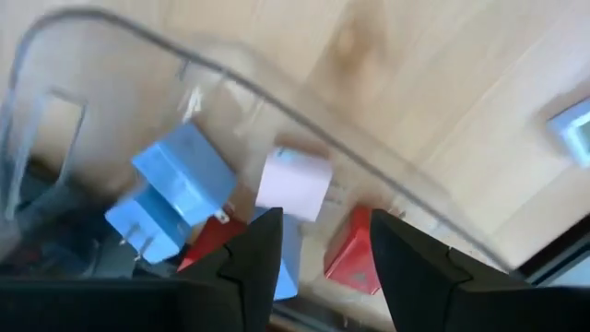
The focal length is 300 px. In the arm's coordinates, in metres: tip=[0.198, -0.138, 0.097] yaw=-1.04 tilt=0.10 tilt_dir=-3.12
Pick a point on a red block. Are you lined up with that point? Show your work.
Red block: at (348, 264)
Where the gripper would land: (320, 131)
Offset right in the image ≈ 0.024 m
Offset up in the image ≈ -0.094 m
Image right, in the arm's axes = (cos(yaw), sin(yaw)) = (cos(-1.04), sin(-1.04)) = (0.506, -0.862)
Image up, in the arm's axes = (-sin(yaw), cos(yaw)) = (0.862, 0.506)
Move = offset right × image right + offset up × image up = 0.024 × (0.506, -0.862) + (-0.094) × (0.862, 0.506) = (-0.069, -0.068) m
New position = tip + move = (0.198, -0.138) + (-0.069, -0.068) = (0.129, -0.206) m
Distance to move = √((-0.069)² + (-0.068)²) = 0.097 m
Lined up (within 0.02 m)? 0.097 ≥ 0.02, so no
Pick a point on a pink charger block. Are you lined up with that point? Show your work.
Pink charger block: at (298, 171)
Where the gripper would land: (320, 131)
Offset right in the image ≈ -0.014 m
Offset up in the image ≈ -0.018 m
Image right, in the arm's axes = (cos(yaw), sin(yaw)) = (cos(-1.04), sin(-1.04)) = (0.506, -0.862)
Image up, in the arm's axes = (-sin(yaw), cos(yaw)) = (0.862, 0.506)
Move = offset right × image right + offset up × image up = -0.014 × (0.506, -0.862) + (-0.018) × (0.862, 0.506) = (-0.023, 0.003) m
New position = tip + move = (0.198, -0.138) + (-0.023, 0.003) = (0.175, -0.135) m
Distance to move = √((-0.023)² + 0.003²) = 0.023 m
Lined up (within 0.02 m)? 0.023 ≥ 0.02, so no
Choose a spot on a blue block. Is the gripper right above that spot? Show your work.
Blue block: at (181, 165)
Where the gripper would land: (320, 131)
Offset right in the image ≈ -0.083 m
Offset up in the image ≈ -0.008 m
Image right, in the arm's axes = (cos(yaw), sin(yaw)) = (cos(-1.04), sin(-1.04)) = (0.506, -0.862)
Image up, in the arm's axes = (-sin(yaw), cos(yaw)) = (0.862, 0.506)
Move = offset right × image right + offset up × image up = -0.083 × (0.506, -0.862) + (-0.008) × (0.862, 0.506) = (-0.049, 0.067) m
New position = tip + move = (0.198, -0.138) + (-0.049, 0.067) = (0.149, -0.071) m
Distance to move = √((-0.049)² + 0.067²) = 0.083 m
Lined up (within 0.02 m)? 0.083 ≥ 0.02, so no
